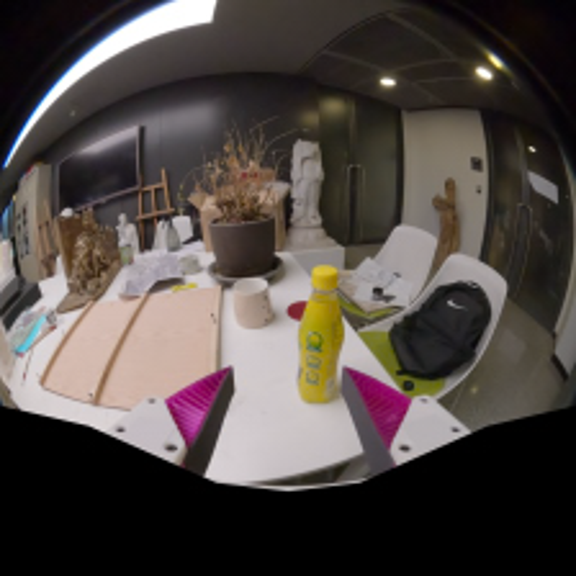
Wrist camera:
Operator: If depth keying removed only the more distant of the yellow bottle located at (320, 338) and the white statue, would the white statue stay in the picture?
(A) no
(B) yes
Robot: A
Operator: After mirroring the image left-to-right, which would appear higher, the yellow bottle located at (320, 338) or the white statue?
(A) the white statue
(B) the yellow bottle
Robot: A
